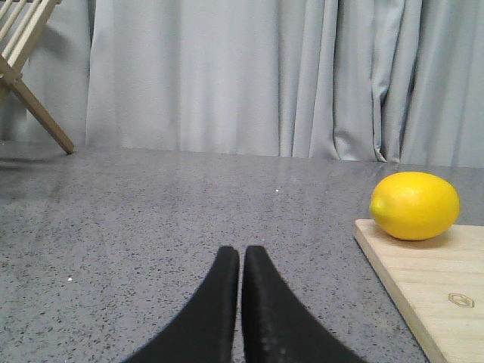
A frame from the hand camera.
Check whether the lemon located at (415, 205) measures more than 6 cm from side to side.
Yes
How far away from the viewer does the lemon located at (415, 205) sit?
33.3 cm
